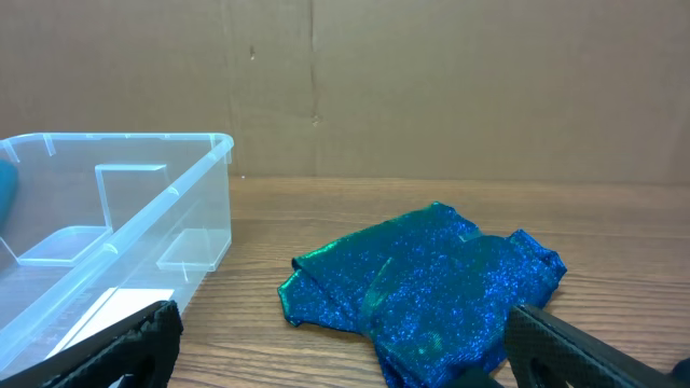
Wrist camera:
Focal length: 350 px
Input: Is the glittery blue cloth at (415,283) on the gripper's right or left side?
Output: Right.
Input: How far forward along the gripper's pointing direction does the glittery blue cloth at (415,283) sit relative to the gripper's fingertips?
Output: 20.1 centimetres.
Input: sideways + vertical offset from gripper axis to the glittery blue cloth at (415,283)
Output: Right by 7.0 centimetres / down by 15.1 centimetres.
